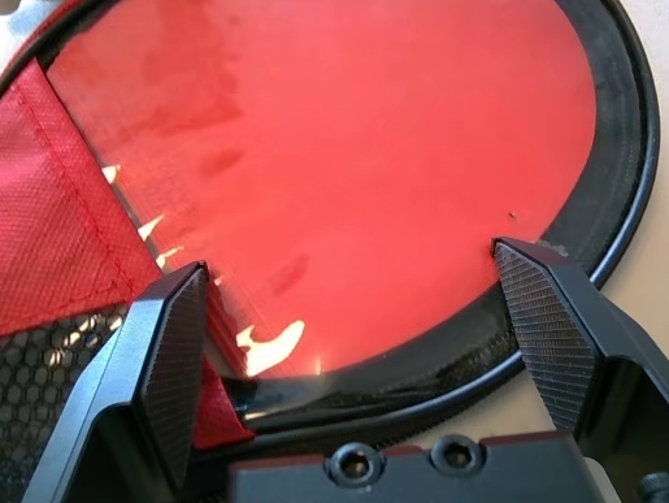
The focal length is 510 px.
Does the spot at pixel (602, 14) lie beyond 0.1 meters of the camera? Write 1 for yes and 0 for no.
1
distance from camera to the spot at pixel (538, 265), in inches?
I'd estimate 3.9 inches.
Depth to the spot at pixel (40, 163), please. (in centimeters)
14.7 centimeters.
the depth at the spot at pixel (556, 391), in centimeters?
Approximately 9.4 centimeters.
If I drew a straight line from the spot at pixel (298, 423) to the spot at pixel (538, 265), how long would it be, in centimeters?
Close to 6.4 centimeters.
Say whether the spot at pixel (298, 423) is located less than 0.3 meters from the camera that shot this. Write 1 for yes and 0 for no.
1
